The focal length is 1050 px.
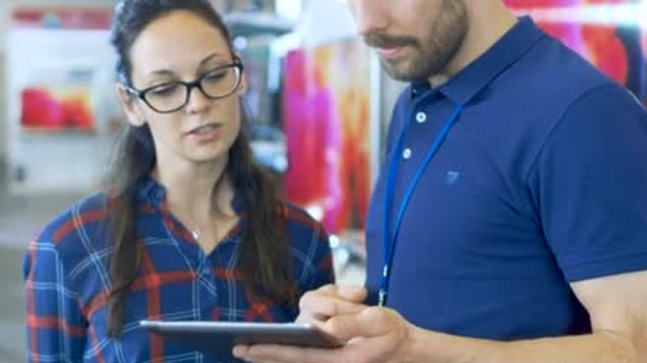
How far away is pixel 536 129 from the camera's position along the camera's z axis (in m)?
1.31

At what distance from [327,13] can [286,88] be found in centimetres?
68

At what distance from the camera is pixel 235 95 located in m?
1.88

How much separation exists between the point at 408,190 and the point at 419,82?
184mm

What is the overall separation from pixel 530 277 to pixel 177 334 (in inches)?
17.9

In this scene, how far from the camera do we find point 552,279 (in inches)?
53.1

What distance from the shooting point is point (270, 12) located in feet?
16.3

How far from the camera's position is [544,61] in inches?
55.0

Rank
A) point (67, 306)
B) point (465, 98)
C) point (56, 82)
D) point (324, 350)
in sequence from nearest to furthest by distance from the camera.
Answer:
point (324, 350), point (465, 98), point (67, 306), point (56, 82)

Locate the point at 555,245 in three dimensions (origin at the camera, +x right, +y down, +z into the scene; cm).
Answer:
(28, 8, 129)

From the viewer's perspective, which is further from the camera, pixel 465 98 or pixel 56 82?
pixel 56 82

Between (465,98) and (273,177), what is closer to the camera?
(465,98)

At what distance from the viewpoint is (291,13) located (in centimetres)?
480

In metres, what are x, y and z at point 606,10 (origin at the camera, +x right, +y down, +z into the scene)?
(0.57, -0.34, 2.09)

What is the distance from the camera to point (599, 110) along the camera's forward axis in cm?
127

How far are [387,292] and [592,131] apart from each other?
410 mm

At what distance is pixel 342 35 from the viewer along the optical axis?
157 inches

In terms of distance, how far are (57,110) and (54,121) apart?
7cm

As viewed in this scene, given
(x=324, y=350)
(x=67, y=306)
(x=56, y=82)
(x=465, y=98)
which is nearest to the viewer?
(x=324, y=350)

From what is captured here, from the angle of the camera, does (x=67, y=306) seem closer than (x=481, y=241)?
No

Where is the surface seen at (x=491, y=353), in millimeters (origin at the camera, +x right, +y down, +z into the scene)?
(197, 202, 1237)

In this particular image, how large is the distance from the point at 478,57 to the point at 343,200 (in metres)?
2.43

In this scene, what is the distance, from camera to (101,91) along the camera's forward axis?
18.5 feet
